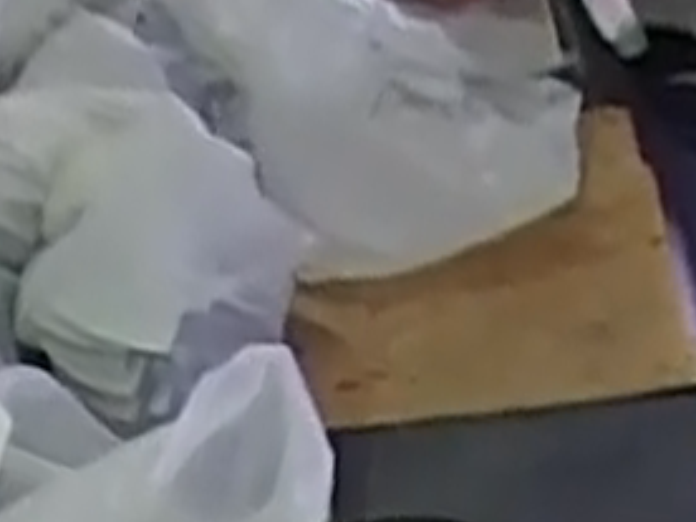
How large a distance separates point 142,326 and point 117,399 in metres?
0.04

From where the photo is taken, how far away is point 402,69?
1.15 m

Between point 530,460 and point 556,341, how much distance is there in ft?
0.24

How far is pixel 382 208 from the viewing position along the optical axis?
1190 mm

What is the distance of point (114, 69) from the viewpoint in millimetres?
1143

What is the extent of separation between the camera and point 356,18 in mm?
1133

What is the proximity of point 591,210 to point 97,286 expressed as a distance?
12.98 inches

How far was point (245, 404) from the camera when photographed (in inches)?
28.76

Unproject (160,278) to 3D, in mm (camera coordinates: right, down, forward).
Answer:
(-89, 8, 929)

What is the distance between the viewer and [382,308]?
1036 mm

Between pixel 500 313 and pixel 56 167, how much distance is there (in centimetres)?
23.8

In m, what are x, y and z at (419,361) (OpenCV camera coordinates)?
(0.037, 0.052, 0.988)

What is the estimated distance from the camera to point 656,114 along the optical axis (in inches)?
59.62

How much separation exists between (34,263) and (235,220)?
0.341 feet

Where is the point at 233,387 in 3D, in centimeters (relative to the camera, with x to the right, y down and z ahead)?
(-4.3, 4.7, 72.8)

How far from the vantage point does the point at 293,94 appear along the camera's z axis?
114.3 centimetres

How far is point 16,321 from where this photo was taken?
37.75 inches

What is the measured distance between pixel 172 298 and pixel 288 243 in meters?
0.09
